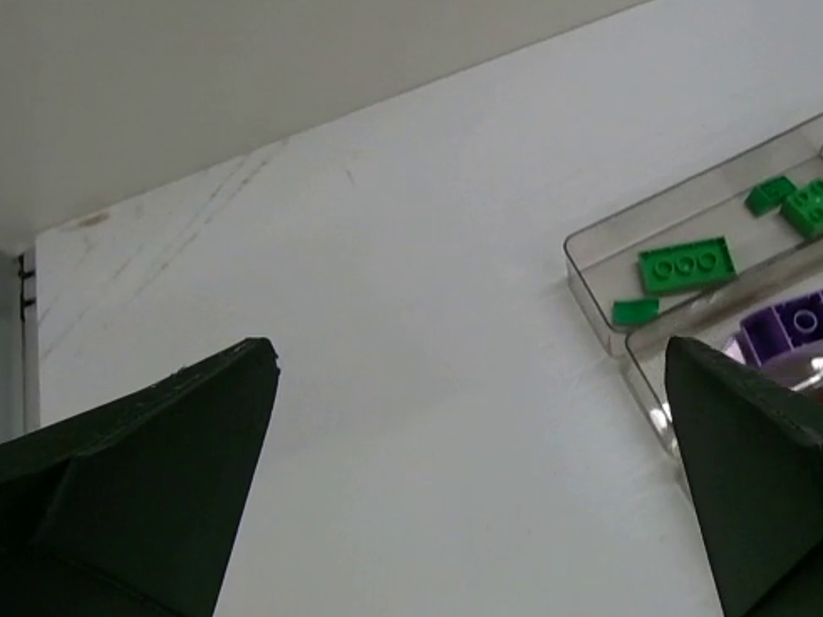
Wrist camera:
depth reading for the small dark green lego seen at 674,269: 0.479 m
jaw tip to the purple brick seen at 808,324 distance: 0.323 m
claw tip to the green brick seen at 766,195 distance: 0.401 m
gripper lateral delta to the small dark green lego seen at 674,269: 0.141 m right
